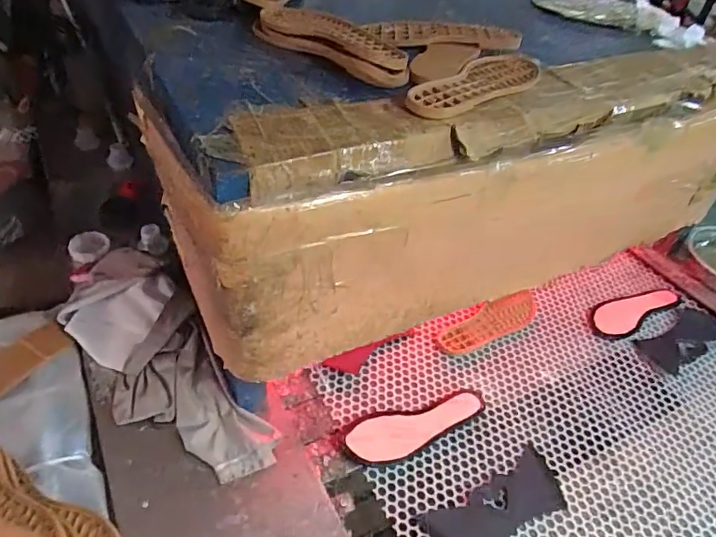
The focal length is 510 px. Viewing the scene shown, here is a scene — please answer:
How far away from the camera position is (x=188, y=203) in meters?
0.54

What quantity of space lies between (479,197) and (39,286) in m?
0.94

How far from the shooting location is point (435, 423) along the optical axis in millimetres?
759

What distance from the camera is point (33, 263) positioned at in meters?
1.08

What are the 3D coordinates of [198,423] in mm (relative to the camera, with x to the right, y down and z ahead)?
(-218, 211, 698)

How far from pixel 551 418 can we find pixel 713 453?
244 millimetres

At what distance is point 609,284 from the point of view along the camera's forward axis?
3.400ft

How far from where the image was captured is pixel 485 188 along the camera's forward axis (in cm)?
61.3

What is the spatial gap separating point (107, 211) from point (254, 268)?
71.7 cm

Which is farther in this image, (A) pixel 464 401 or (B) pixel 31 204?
(B) pixel 31 204

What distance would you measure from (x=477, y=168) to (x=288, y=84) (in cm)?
24.9

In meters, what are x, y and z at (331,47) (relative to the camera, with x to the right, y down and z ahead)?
(-0.033, -0.277, 0.642)

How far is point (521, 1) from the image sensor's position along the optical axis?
40.63 inches

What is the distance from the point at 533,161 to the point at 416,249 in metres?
0.18

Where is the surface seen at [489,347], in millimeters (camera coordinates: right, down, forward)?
(229, 138, 893)

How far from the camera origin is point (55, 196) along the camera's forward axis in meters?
1.09

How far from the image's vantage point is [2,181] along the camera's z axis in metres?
0.83

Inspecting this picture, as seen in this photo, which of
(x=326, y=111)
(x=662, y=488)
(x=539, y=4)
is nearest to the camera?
(x=326, y=111)

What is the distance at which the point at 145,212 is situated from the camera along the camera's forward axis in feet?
3.51

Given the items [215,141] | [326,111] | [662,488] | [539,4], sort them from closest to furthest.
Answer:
[215,141], [326,111], [662,488], [539,4]

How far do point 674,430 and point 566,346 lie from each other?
0.672ft

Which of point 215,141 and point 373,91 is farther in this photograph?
point 373,91

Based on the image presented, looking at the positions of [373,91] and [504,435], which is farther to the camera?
[504,435]
